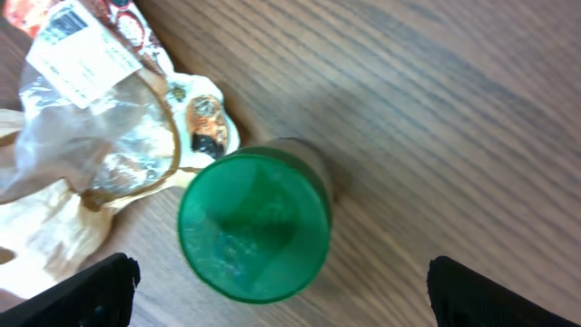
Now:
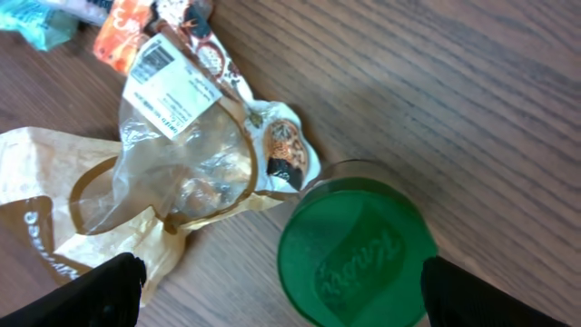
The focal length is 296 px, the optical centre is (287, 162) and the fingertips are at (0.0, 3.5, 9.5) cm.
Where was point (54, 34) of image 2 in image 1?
out of view
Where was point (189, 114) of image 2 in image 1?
[103, 83]
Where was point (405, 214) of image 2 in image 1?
[298, 177]
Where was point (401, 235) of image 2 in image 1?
[294, 198]
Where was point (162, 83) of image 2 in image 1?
[72, 48]
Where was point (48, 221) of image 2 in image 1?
out of view
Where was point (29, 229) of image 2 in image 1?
out of view
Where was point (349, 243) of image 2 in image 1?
[245, 206]
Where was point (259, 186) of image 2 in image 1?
[184, 162]
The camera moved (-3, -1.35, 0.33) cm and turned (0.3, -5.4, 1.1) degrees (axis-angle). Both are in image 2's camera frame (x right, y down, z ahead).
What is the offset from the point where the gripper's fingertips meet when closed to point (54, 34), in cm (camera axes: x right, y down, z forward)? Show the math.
In image 1: out of view, so can't triangulate
Depth: about 20.4 cm
Right of the camera: about -16.3 cm
Down from the camera: about -8.9 cm
Offset = (right, down, depth) - fingertips = (-16.3, -8.9, 20.4) - (0.0, 3.5, 9.5) = (-16.3, -12.4, 10.9) cm
Between the fingers? no
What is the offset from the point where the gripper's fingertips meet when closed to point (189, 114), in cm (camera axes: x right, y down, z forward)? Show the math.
In image 1: (103, 83)
Lens distortion: small
With the camera's turn undone = (103, 83) rotated by (-0.3, 5.4, -1.1) degrees = (138, 92)
Disparity in x = 138 - 189 = -51 px
Pixels from centre = 138 - 287 = -149 px
Depth = (focal length * move right - pixels from centre * move ahead) / disparity = (296 * (-3) - (-149) * 0.33) / (-51) = (-888 - (-49.17)) / (-51) = -838.83 / (-51) = 16.4 cm
Right of the camera = (x - centre x) * depth / focal length = (189 - 287) * 16.4 / 296 = -5.4 cm
Down from the camera = (y - centre y) * depth / focal length = (114 - 162) * 16.4 / 296 = -2.7 cm
Offset = (right, down, depth) - fingertips = (-5.4, -2.7, 16.4) - (0.0, 3.5, 9.5) = (-5.4, -6.2, 6.9) cm
Between the fingers? no
